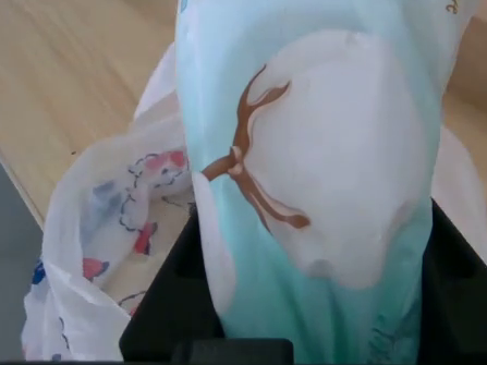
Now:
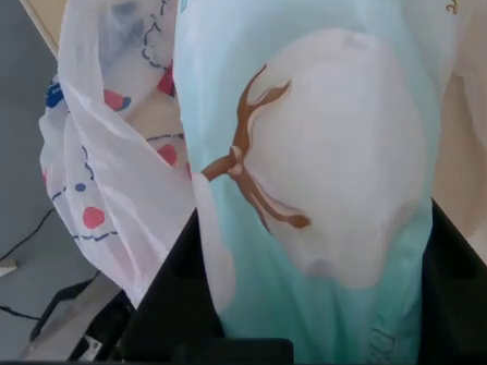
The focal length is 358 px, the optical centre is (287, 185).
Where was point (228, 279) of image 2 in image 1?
moved
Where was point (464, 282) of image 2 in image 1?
on the gripper
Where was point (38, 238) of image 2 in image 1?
out of view
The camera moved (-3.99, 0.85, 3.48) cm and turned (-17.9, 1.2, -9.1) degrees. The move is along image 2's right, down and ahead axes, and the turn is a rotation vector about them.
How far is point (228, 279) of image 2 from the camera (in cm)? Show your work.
Same point in image 1: it moved, so can't triangulate
Estimated depth ~ 7.3 cm
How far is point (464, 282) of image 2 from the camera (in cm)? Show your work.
Same point in image 1: it moves with the camera, so can't triangulate
Estimated depth ~ 7.5 cm
